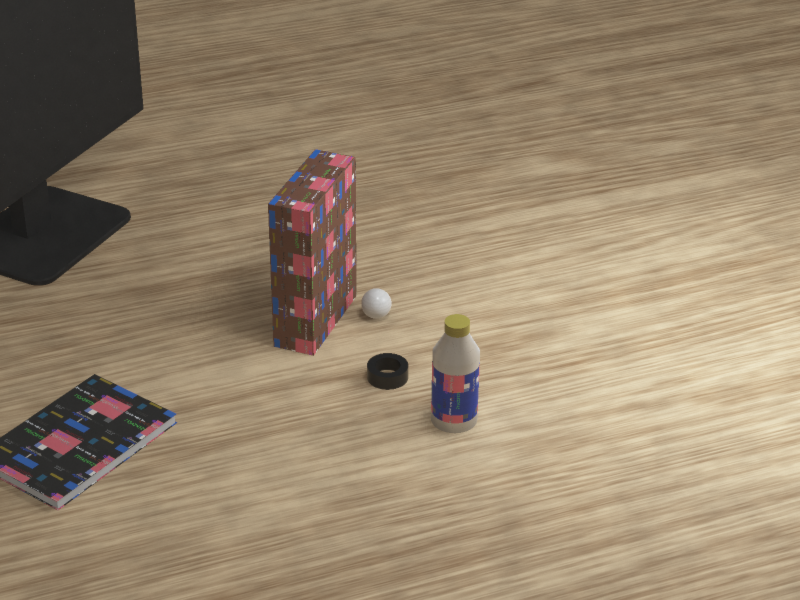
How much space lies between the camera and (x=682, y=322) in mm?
2252

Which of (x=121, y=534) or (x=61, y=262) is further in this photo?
(x=61, y=262)

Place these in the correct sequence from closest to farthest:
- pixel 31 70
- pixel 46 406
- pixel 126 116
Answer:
pixel 46 406 < pixel 31 70 < pixel 126 116

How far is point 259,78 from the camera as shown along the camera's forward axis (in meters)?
2.836

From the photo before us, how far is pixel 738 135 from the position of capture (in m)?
2.685

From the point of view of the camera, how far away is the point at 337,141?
8.717 ft

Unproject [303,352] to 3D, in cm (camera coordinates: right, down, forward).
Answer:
(-12.3, 6.7, 218.4)

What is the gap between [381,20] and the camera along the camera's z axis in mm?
3030

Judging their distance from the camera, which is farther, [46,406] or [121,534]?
[46,406]

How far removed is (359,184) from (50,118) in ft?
1.544

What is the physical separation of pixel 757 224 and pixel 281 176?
0.704 m

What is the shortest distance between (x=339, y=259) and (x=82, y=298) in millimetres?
361

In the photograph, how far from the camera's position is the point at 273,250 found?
2114 millimetres

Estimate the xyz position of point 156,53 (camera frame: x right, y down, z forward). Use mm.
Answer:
(-415, -420, 2911)

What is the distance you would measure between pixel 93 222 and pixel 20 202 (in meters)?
0.115

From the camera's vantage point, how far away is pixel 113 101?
8.125 ft

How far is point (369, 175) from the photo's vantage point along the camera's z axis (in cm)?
256.9
